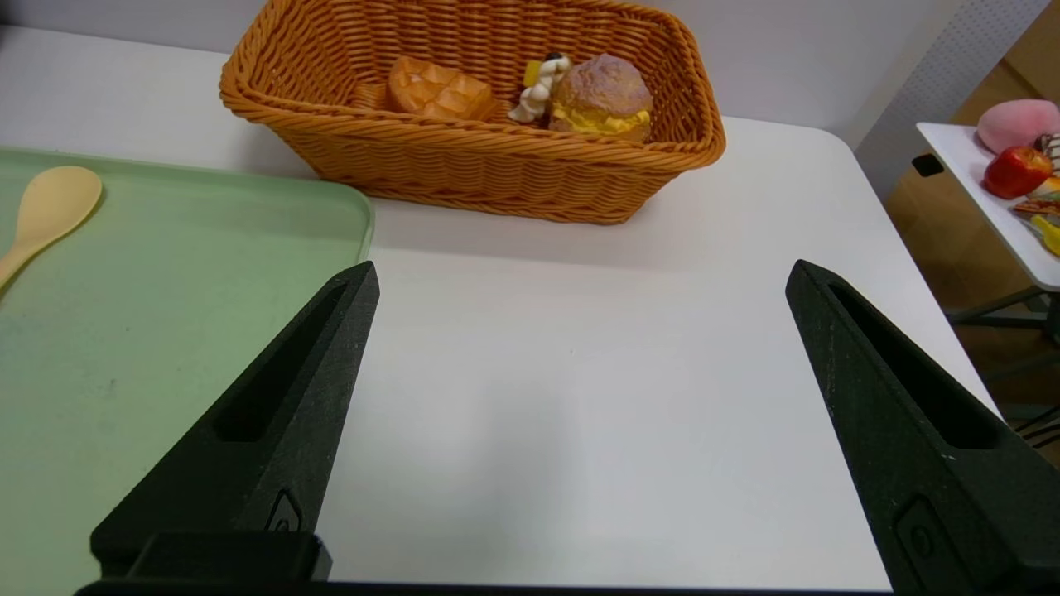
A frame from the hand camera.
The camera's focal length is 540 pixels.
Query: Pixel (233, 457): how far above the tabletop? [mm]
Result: 183
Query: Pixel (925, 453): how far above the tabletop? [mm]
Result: 194
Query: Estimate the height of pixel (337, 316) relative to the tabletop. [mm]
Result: 172
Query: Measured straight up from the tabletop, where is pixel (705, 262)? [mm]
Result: 0
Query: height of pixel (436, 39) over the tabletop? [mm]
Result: 50
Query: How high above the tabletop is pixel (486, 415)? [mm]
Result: 0
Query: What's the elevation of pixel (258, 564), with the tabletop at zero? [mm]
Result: 190
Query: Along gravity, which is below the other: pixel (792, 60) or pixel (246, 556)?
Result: pixel (792, 60)
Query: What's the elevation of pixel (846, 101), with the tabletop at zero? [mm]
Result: 32
